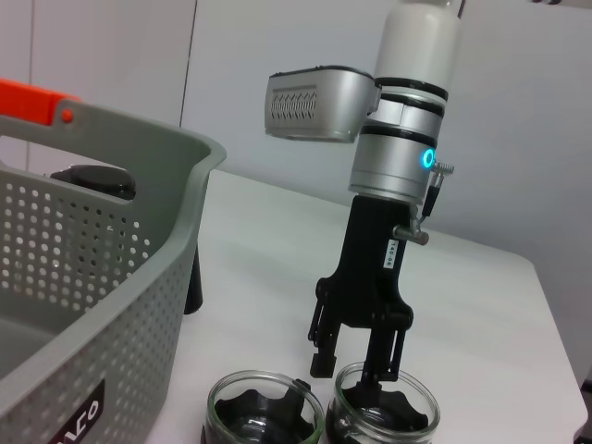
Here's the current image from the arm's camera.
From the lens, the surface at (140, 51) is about 749 mm away.
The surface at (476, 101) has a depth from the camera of 833 mm.
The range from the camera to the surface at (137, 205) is 401 mm.
